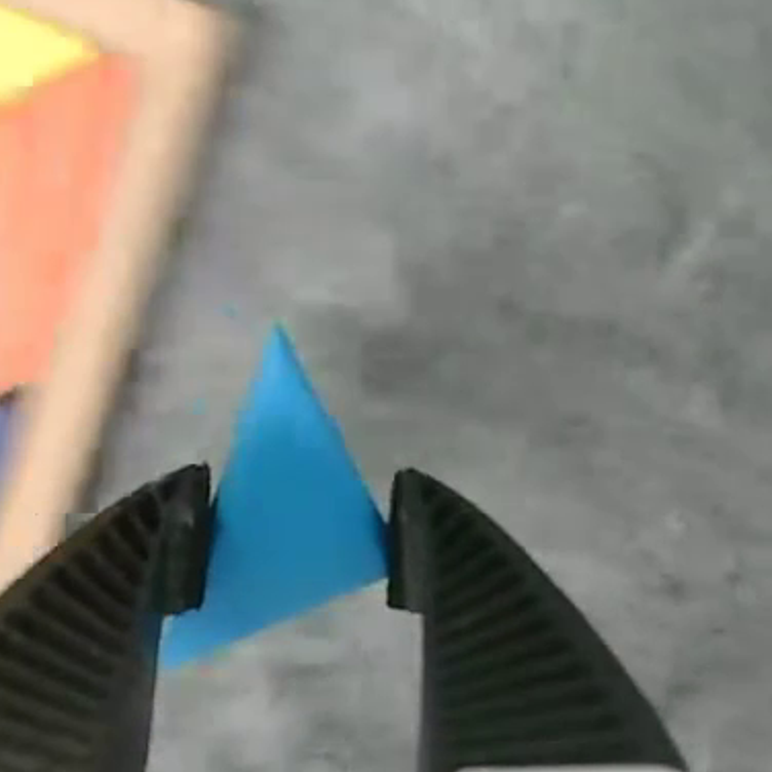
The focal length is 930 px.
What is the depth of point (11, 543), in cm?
14.8
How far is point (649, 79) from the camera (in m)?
0.142
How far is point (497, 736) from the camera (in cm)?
8.3
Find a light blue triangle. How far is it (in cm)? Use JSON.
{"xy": [284, 454], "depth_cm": 11.7}
